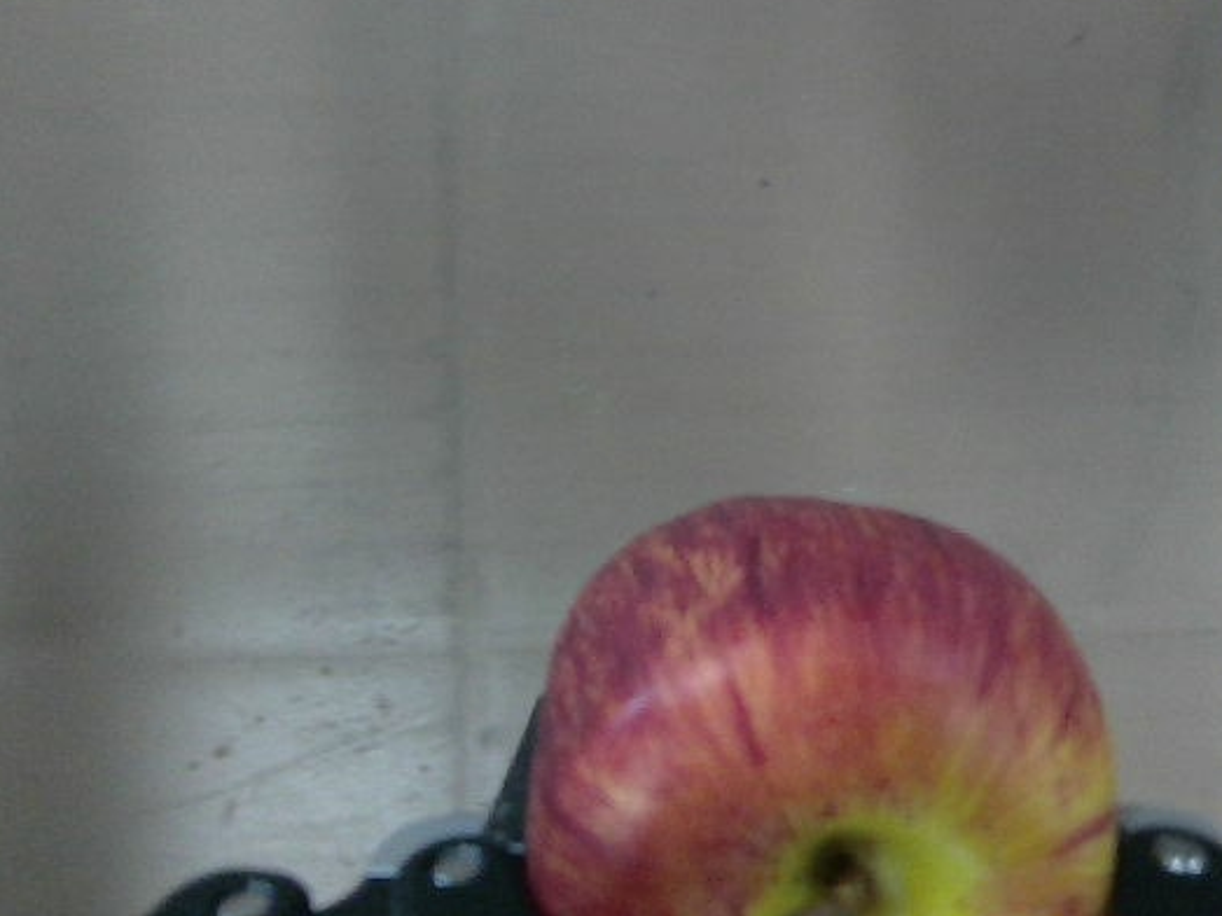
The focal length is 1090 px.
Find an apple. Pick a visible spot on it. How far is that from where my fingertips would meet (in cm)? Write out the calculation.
Where the fingertips would meet: pixel (774, 751), depth ~ 16.0 cm
Apple: pixel (816, 709), depth ~ 10.5 cm
Forward = object depth - fingertip depth = 10.5 - 16.0 = -5.5 cm
Right of the fingertips ~ 0.0 cm
Down from the fingertips ~ -2.4 cm
Total distance = sqrt(forward**2 + right**2 + down**2) = sqrt((-5.5)**2 + 0.0**2 + (-2.4)**2) = 6.0 cm
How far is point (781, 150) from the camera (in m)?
0.34
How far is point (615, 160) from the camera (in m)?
0.34
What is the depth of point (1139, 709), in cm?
34.1
